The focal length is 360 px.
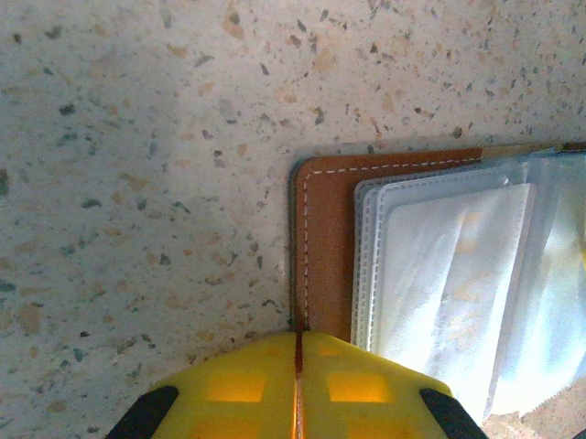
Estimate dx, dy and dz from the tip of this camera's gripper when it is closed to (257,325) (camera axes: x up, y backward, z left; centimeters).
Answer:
(0.9, 0.7, 1.0)

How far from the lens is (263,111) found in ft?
0.238

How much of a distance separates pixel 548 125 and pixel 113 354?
0.144 meters

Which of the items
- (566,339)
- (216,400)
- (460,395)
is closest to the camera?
(216,400)

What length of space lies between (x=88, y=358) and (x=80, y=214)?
1.16 inches

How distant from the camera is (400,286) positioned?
0.095 metres

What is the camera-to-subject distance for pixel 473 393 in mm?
132

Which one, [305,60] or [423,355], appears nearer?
[305,60]

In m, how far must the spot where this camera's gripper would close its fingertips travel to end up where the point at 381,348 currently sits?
0.024

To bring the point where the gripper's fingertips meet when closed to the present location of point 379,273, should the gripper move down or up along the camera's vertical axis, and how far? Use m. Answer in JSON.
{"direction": "up", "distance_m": 0.020}

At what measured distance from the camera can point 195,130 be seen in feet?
0.221

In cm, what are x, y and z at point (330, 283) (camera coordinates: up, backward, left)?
(-1.6, -9.1, -0.9)

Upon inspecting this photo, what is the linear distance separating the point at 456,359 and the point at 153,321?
97 mm

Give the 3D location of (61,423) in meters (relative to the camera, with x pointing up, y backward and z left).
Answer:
(-0.041, -0.070, 0.046)

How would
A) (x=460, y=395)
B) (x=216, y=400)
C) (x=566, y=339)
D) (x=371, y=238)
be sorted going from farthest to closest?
(x=566, y=339), (x=460, y=395), (x=371, y=238), (x=216, y=400)

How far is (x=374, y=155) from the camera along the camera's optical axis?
87 millimetres

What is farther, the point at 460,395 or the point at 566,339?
the point at 566,339

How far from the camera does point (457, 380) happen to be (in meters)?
0.121

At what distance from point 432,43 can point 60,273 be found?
9.6 centimetres

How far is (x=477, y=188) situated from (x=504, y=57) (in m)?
0.039

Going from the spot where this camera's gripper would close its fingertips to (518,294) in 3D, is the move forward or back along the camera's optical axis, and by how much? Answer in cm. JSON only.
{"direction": "forward", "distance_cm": 3.7}

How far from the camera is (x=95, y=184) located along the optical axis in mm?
62

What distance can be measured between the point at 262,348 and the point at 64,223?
46 millimetres

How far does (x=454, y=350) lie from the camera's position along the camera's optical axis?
0.115 meters

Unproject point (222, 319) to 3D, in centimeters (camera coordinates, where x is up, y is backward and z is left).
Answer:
(-2.3, -8.1, 1.6)

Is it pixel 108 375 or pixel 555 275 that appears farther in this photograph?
pixel 555 275

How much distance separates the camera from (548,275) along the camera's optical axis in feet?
0.447
